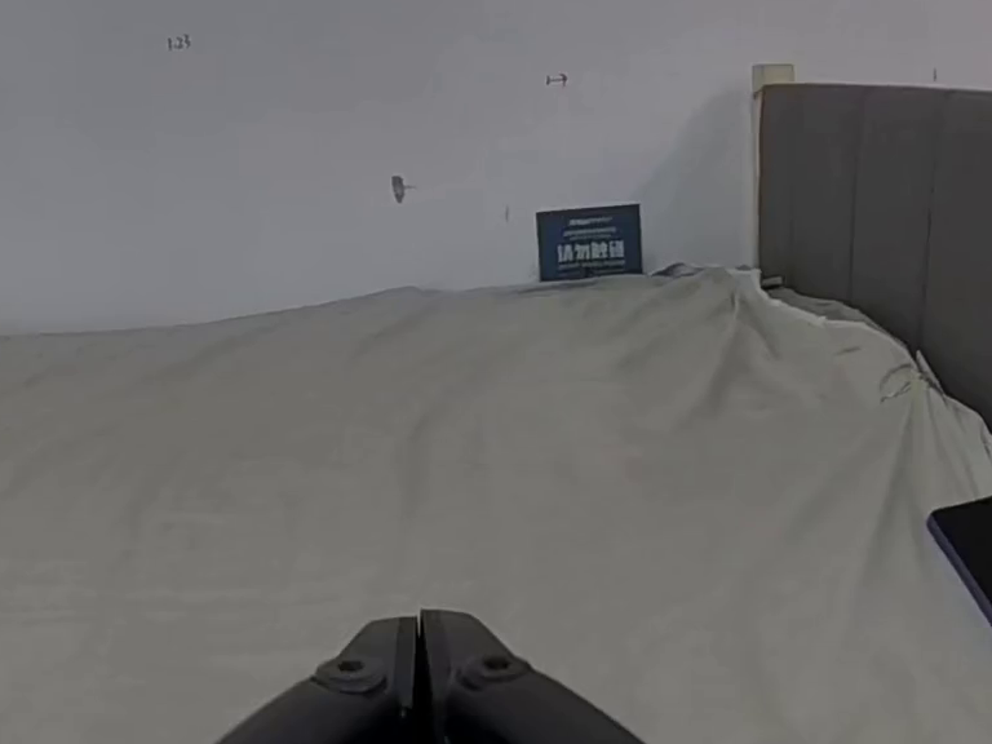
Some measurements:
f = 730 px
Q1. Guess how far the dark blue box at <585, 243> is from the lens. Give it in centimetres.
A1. ~120.5 centimeters.

